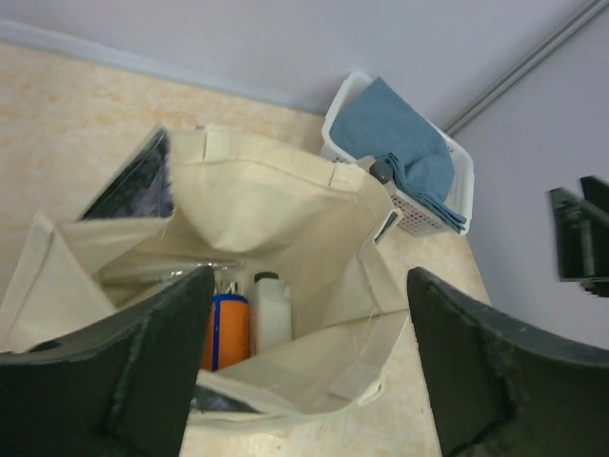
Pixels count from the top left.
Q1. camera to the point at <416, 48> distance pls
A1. 0.755 meters or so.

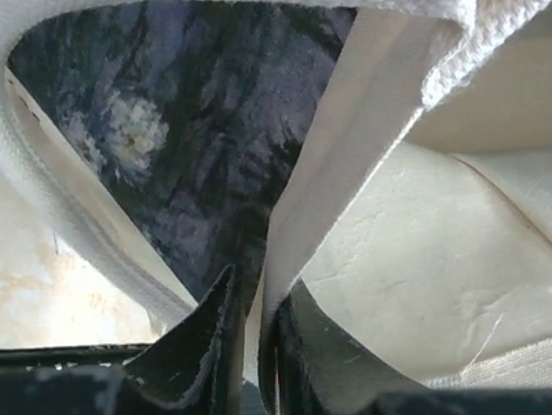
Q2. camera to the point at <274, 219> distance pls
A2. 0.122 meters or so.

